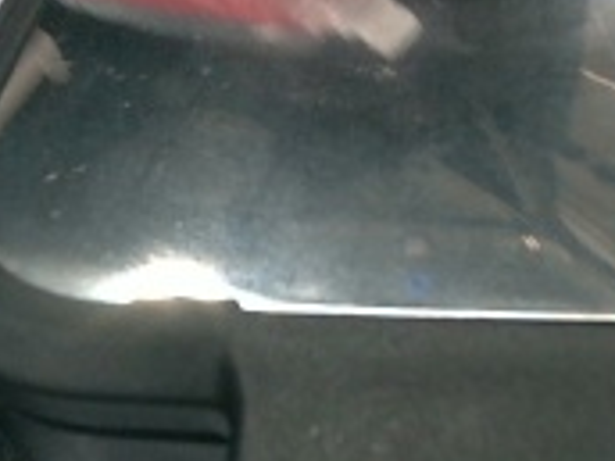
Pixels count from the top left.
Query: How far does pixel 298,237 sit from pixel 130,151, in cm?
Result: 2.1
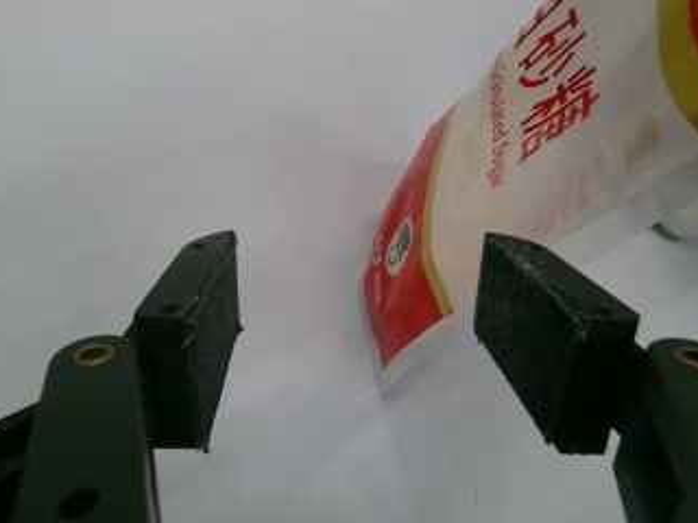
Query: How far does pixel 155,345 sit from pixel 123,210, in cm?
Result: 13.7
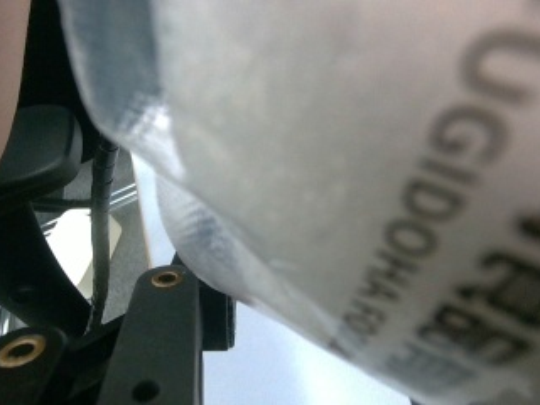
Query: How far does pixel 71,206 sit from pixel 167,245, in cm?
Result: 111.6
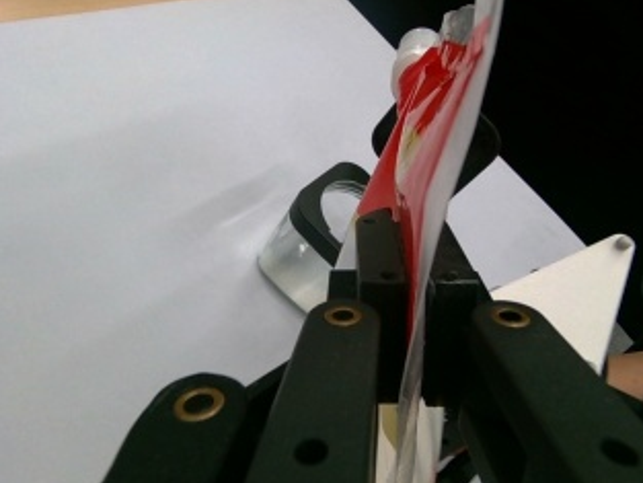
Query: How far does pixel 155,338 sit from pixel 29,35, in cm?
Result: 25.5
